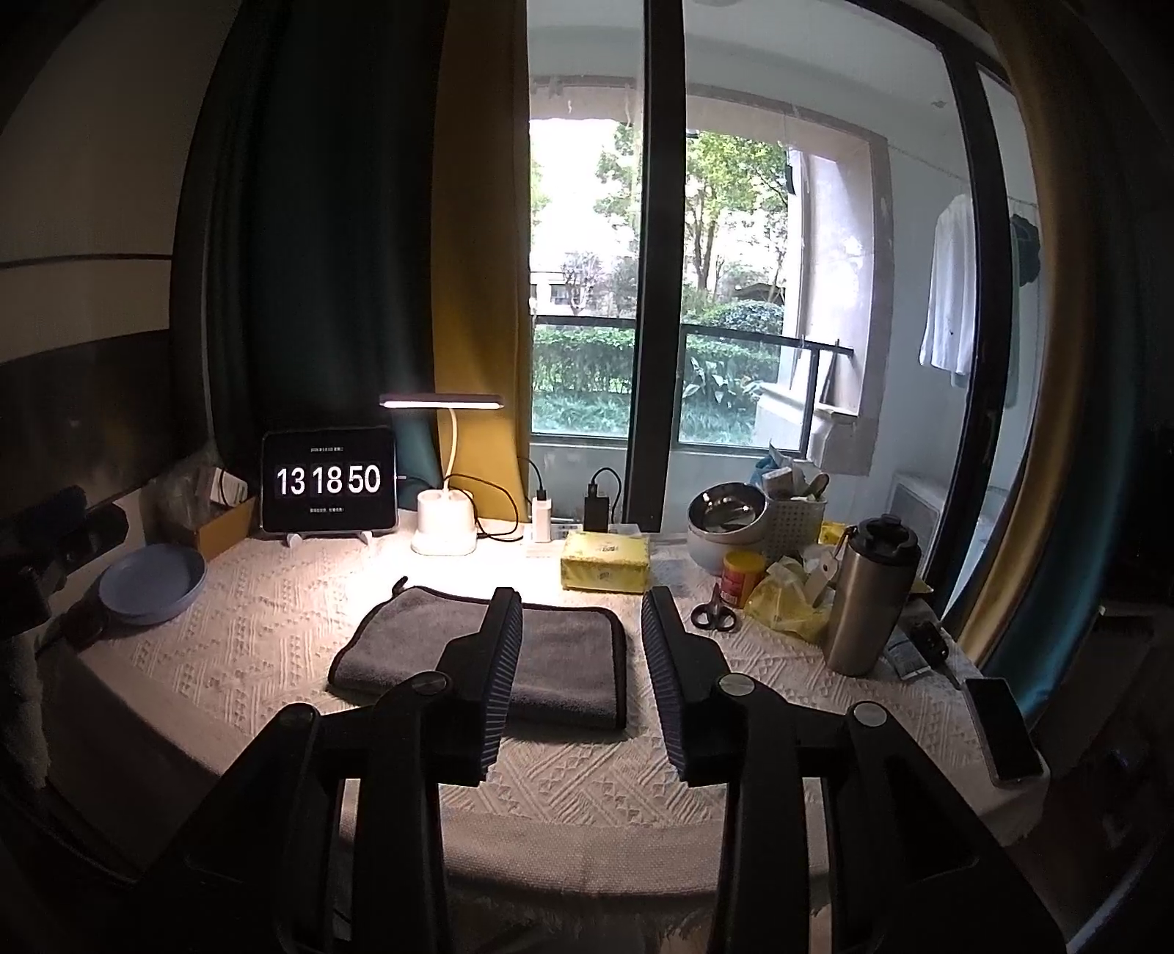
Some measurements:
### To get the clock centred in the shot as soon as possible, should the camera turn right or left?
left

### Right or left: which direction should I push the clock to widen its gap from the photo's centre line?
left

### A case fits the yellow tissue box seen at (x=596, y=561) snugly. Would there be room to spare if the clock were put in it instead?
no

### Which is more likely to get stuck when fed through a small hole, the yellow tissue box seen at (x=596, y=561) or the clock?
the clock

